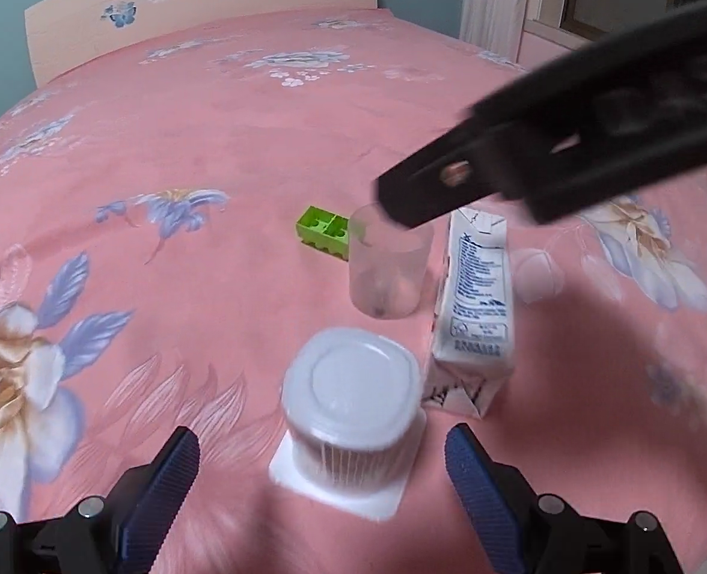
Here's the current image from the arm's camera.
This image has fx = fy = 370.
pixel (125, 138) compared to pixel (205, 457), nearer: Pixel (205, 457)
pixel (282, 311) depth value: 220 mm
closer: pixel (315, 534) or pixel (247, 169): Pixel (315, 534)
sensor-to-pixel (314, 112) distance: 442 mm
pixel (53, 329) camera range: 198 mm
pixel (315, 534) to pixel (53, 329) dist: 226 mm
